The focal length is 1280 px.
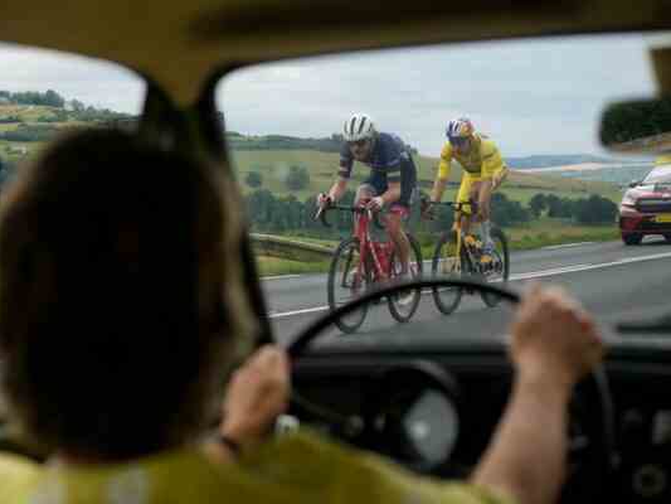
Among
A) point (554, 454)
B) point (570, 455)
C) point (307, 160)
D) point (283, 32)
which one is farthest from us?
point (307, 160)

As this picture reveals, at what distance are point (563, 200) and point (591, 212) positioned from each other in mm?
406

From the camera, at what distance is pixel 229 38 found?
8.43ft

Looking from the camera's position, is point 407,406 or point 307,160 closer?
point 407,406

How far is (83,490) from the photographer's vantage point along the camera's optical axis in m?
1.19

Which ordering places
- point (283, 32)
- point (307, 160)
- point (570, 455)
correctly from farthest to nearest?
point (307, 160), point (283, 32), point (570, 455)

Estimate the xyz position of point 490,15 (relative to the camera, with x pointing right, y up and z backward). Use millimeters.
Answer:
(275, 421, -2309)

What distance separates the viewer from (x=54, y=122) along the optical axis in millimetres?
3230

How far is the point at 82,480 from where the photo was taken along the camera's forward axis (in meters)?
1.20

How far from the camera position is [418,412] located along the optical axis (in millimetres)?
2194

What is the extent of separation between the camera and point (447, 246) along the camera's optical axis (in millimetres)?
8344

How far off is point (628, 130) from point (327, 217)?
2.74 metres

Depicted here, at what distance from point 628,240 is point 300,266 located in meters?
2.57

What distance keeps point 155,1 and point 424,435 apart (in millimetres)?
904

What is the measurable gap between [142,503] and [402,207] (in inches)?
260

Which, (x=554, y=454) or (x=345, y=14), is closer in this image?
(x=554, y=454)

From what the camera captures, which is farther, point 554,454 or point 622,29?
point 622,29

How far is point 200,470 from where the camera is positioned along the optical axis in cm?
120

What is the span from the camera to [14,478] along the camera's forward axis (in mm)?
1378

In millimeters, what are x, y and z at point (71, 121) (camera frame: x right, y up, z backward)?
(-638, 315, -3052)

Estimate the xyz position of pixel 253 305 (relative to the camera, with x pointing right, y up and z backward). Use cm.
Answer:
(-20, -13, -308)

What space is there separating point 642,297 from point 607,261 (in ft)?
10.9

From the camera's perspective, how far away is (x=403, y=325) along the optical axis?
277 cm
